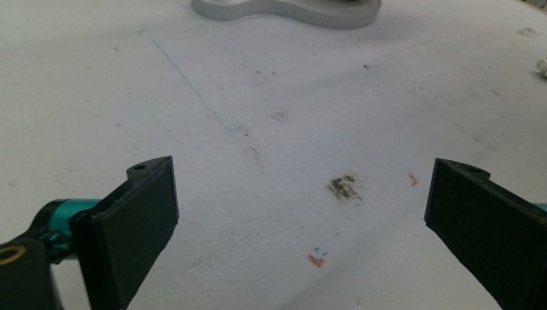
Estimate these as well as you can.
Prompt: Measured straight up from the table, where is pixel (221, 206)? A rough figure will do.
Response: 0.00 meters

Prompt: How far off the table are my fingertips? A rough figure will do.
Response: 0.06 meters

